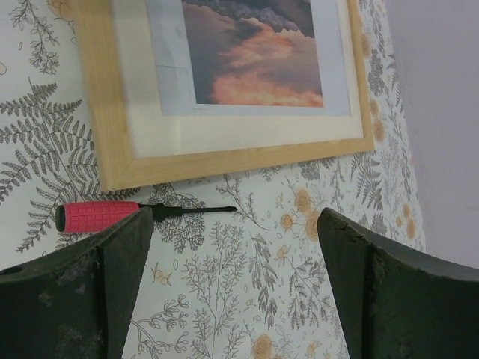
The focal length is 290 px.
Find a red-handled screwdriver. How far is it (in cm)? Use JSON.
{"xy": [82, 217], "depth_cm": 19.9}
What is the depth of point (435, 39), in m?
0.521
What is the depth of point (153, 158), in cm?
24.3
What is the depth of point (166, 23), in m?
0.261
